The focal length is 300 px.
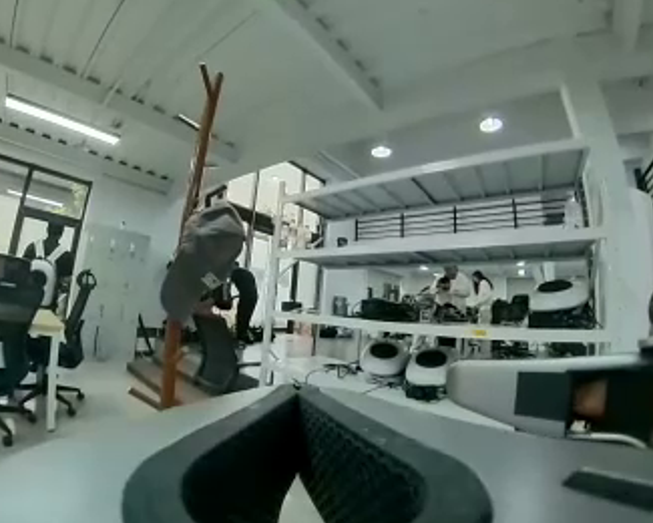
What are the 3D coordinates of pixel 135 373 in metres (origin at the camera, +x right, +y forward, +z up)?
(-2.245, 3.106, -1.377)

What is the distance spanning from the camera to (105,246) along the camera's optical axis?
3.455 meters

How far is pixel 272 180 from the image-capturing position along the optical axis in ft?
20.705

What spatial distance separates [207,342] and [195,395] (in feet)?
2.807

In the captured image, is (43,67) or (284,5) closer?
(284,5)

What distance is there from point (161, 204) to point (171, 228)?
0.431m

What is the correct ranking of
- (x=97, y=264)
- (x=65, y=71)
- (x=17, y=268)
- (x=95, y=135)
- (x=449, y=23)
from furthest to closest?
1. (x=97, y=264)
2. (x=95, y=135)
3. (x=65, y=71)
4. (x=449, y=23)
5. (x=17, y=268)

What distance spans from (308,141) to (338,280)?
17.716 feet

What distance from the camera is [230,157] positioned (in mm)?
3328

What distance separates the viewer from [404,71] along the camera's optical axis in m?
2.066

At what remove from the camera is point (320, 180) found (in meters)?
7.373

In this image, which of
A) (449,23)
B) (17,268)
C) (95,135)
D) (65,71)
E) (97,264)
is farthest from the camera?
(97,264)

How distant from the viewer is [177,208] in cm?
461.5

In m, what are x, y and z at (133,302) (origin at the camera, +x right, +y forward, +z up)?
(-2.720, 3.783, -0.622)

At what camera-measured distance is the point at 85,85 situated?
1.947 m

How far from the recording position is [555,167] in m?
1.373

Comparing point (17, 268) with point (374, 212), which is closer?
point (17, 268)

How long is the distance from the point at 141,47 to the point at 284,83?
3.868 ft

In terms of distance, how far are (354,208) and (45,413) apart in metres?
2.829

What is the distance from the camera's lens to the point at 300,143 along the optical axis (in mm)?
2896

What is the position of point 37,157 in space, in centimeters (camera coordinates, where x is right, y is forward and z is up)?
(-400.5, 297.5, 141.7)

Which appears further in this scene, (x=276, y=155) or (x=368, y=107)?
(x=276, y=155)

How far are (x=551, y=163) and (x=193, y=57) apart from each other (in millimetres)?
2472
